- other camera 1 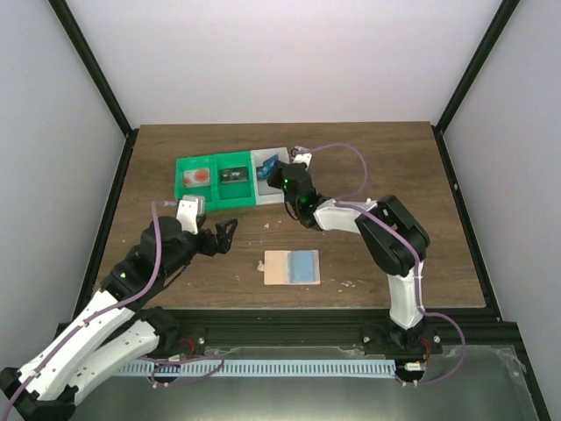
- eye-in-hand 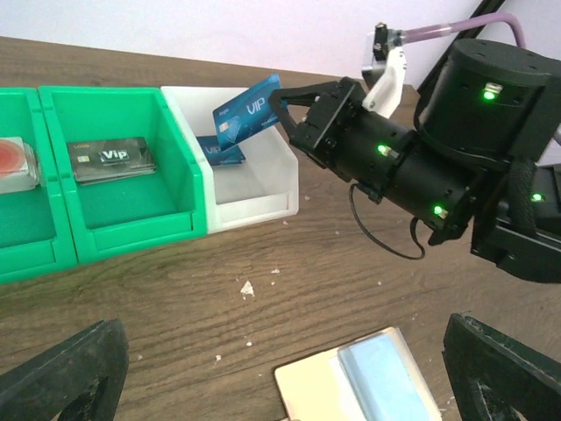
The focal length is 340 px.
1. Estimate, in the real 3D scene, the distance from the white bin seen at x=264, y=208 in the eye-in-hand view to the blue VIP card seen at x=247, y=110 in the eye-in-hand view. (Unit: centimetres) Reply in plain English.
In the real scene, the white bin seen at x=264, y=208 in the eye-in-hand view and the blue VIP card seen at x=247, y=110 in the eye-in-hand view are separated by 11.1 centimetres, point to point.
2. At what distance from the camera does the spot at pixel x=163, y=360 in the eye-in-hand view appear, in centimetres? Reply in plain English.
The depth of the spot at pixel x=163, y=360 in the eye-in-hand view is 30.2 centimetres.
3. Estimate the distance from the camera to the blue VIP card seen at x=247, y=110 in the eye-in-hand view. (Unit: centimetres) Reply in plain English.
The blue VIP card seen at x=247, y=110 in the eye-in-hand view is at a depth of 35.2 centimetres.
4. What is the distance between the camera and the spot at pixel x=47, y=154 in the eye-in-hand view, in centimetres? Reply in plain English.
The distance between the camera and the spot at pixel x=47, y=154 in the eye-in-hand view comes out to 29.5 centimetres.
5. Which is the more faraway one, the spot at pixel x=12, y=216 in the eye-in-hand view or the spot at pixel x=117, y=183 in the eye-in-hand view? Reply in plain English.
Given the spot at pixel x=12, y=216 in the eye-in-hand view and the spot at pixel x=117, y=183 in the eye-in-hand view, the farther one from the lens is the spot at pixel x=117, y=183 in the eye-in-hand view.
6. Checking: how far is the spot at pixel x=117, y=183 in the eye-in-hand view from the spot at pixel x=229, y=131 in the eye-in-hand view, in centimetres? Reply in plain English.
The spot at pixel x=117, y=183 in the eye-in-hand view and the spot at pixel x=229, y=131 in the eye-in-hand view are 14.7 centimetres apart.
